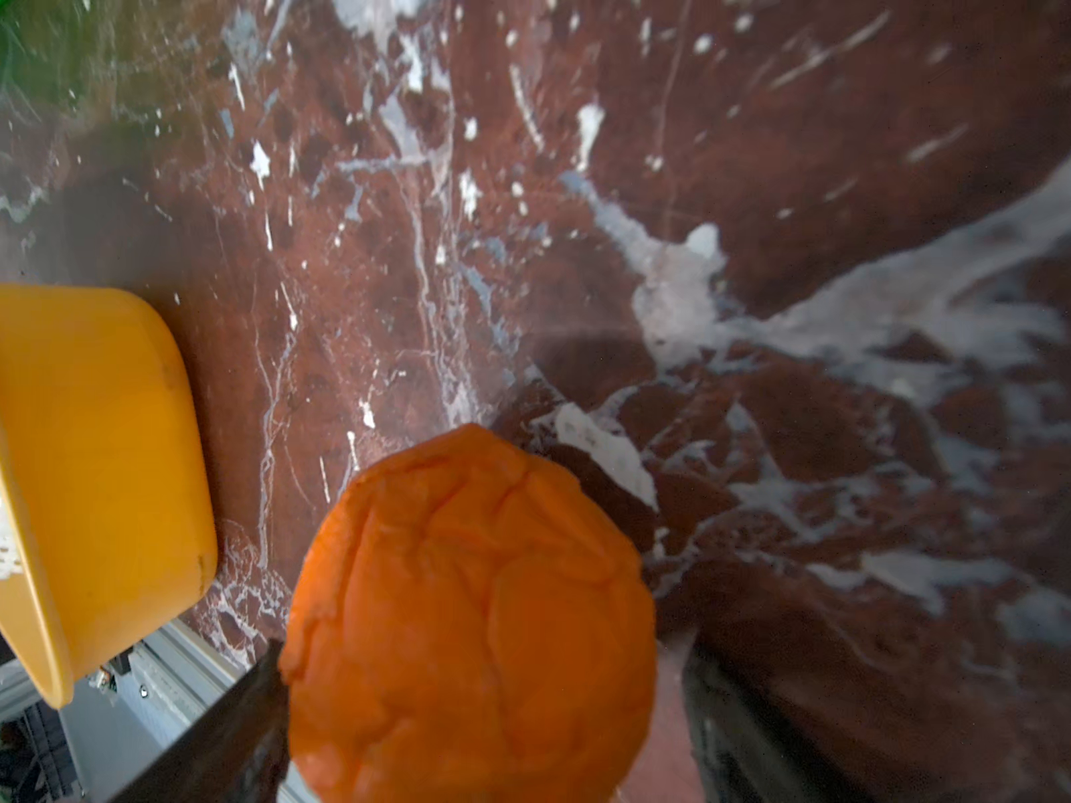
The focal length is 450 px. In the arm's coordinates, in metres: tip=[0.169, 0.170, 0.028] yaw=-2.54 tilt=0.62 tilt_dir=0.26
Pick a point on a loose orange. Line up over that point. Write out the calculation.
Loose orange: pixel (470, 611)
Going straight down, the gripper lands at: (490, 661)
Offset right in the image ≈ 0.008 m, ignoring height (the point only appears left of the landing spot because of the viewpoint)
Offset up in the image ≈ 0.025 m
Image right, in the arm's axes = (cos(yaw), sin(yaw)) = (cos(-2.54), sin(-2.54)) = (-0.824, -0.566)
Image up, in the arm's axes = (-sin(yaw), cos(yaw)) = (0.566, -0.824)
Move = offset right × image right + offset up × image up = 0.008 × (-0.824, -0.566) + 0.025 × (0.566, -0.824) = (0.008, -0.025) m
Goal = tip + move = (0.169, 0.170) + (0.008, -0.025) = (0.177, 0.145) m
Distance to move = √(0.008² + (-0.025)²) = 0.026 m
Lined up to begin with (within 0.02 m)? 0.026 ≥ 0.02, so no
